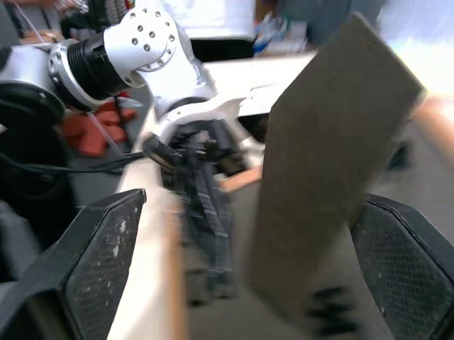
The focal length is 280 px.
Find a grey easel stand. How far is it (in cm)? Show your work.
Location: (334, 155)
Endpoints: (267, 133), (365, 189)
Span in the image = sqrt((365 - 267)^2 + (189 - 133)^2) = 113 px
True span ≈ 3.6 cm
Depth = focal length * true span / span in the image = 280 * 3.6 / 113 = 8.9 cm
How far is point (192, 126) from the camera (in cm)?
19.3
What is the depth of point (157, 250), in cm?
23.7
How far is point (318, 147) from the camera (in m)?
0.086
